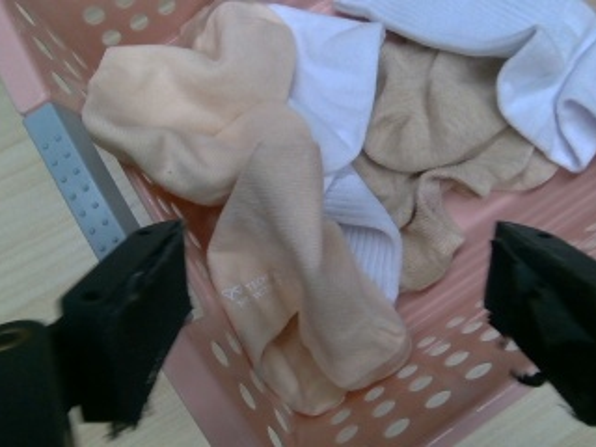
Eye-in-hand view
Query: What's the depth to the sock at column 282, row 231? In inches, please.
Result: 5.2in
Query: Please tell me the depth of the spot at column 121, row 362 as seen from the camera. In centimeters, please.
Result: 6.7cm
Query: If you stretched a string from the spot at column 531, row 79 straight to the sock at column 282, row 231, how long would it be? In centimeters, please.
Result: 13.7cm
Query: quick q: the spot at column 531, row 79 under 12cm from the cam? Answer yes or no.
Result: no
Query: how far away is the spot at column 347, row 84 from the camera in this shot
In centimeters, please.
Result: 18.7cm
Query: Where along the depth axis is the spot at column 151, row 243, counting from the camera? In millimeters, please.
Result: 84mm
